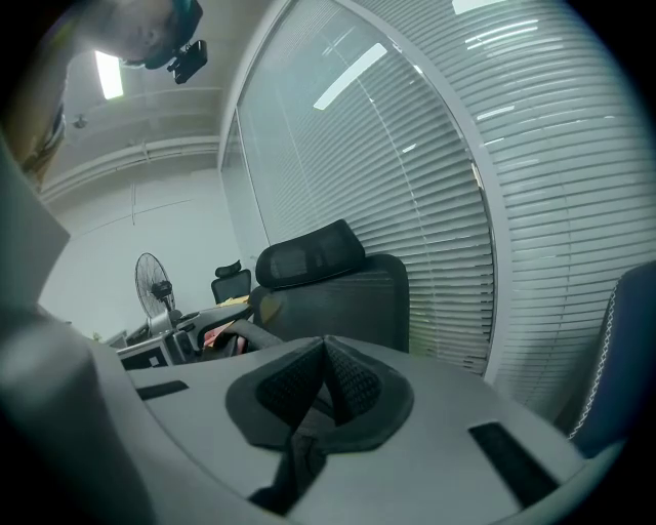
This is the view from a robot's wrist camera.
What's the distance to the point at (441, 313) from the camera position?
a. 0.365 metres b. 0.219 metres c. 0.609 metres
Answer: a
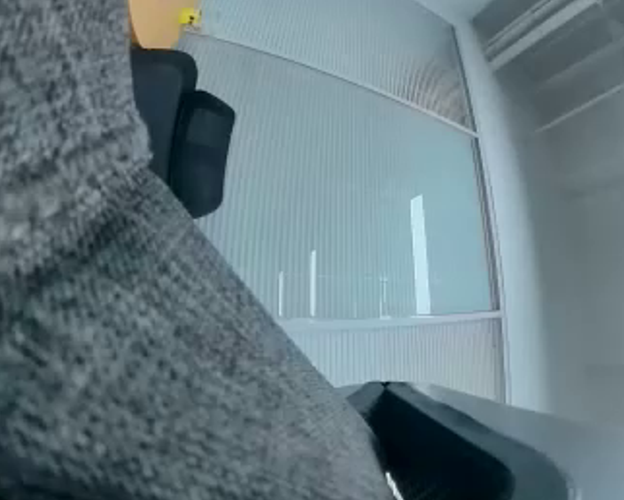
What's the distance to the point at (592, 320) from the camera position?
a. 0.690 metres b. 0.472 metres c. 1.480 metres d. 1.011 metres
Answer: c
